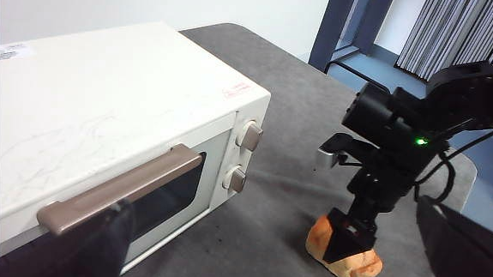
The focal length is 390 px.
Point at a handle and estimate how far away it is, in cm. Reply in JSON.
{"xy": [59, 217], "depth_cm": 27.2}
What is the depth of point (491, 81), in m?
0.378
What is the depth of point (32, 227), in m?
0.275
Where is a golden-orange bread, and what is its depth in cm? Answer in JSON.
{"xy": [357, 269], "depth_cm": 51.0}
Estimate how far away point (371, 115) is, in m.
0.431
